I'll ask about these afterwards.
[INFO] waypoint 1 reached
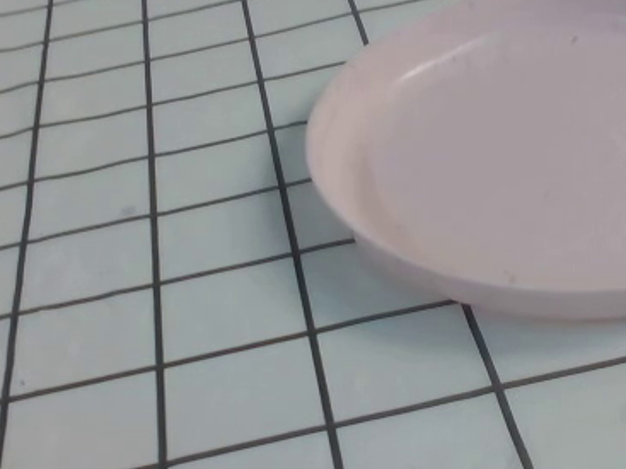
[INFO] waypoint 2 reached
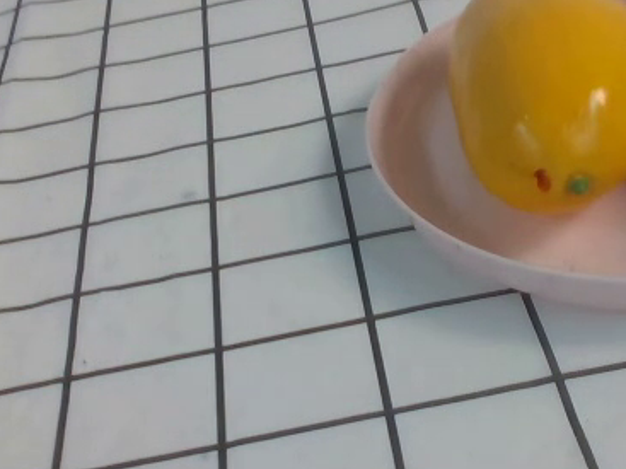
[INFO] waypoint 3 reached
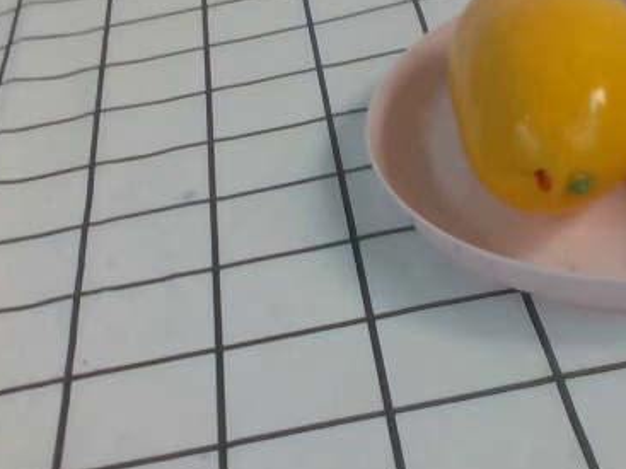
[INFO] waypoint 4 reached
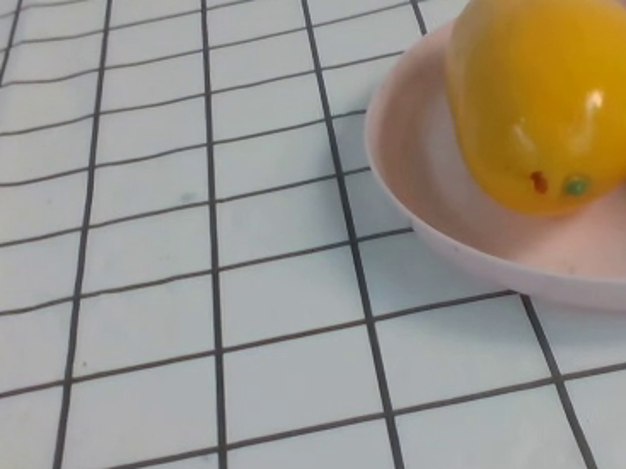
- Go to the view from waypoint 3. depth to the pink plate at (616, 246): 33 cm
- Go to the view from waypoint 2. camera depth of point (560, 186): 30 cm
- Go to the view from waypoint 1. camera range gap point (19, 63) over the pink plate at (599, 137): 16 cm
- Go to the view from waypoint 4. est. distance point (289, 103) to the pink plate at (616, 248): 17 cm
